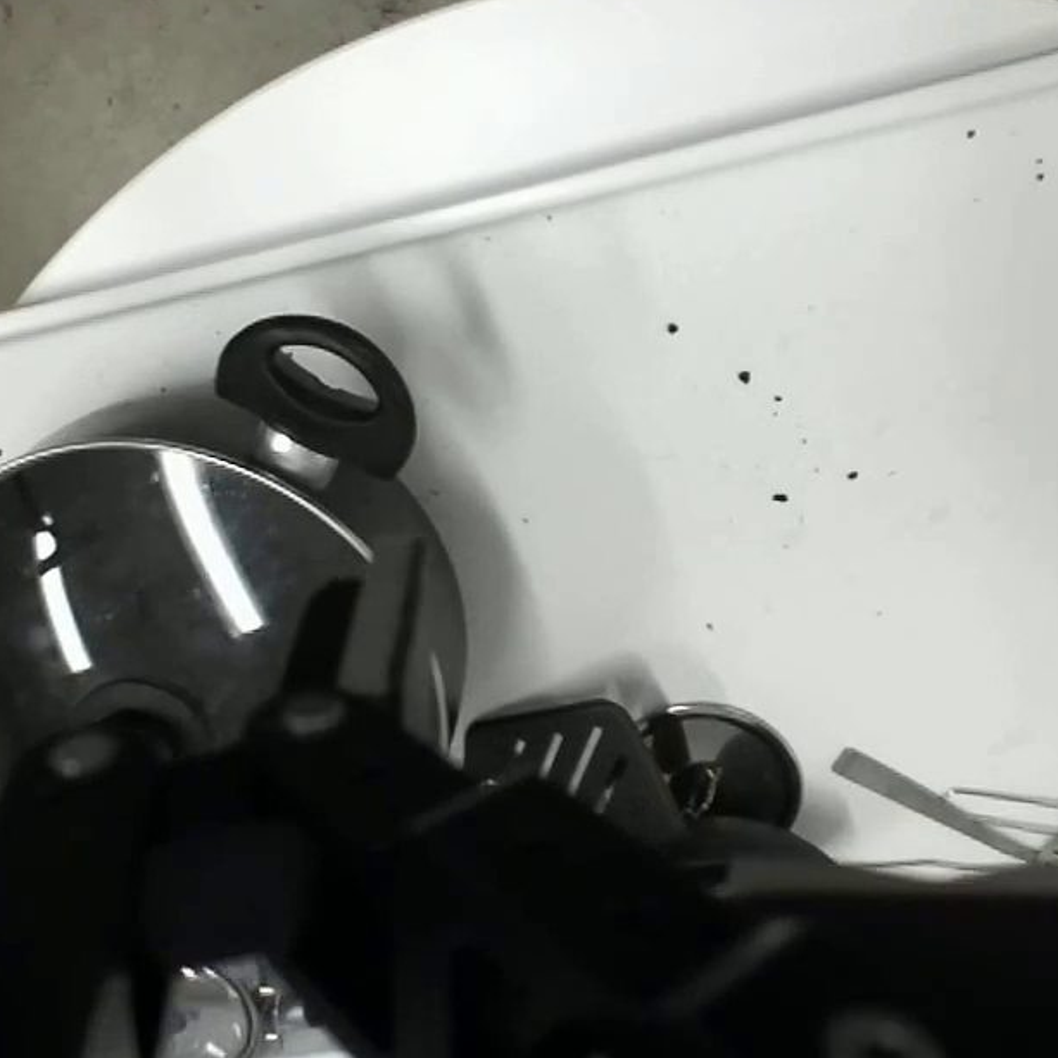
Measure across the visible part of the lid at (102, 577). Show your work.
Physical span ≈ 11.8 cm
Edges: (49, 450), (161, 717)
Span in the image = √((161 - 49)² + (717 - 450)²) = 290 px
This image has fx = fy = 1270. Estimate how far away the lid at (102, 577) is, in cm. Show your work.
Distance = focal length × physical span / span in the image = 1270 × 11.8 / 290 = 51.7 cm
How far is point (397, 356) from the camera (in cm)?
59.1
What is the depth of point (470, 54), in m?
0.538
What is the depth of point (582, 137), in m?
0.544
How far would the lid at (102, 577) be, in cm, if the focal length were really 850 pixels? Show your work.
Distance = focal length × physical span / span in the image = 850 × 11.8 / 290 = 34.6 cm
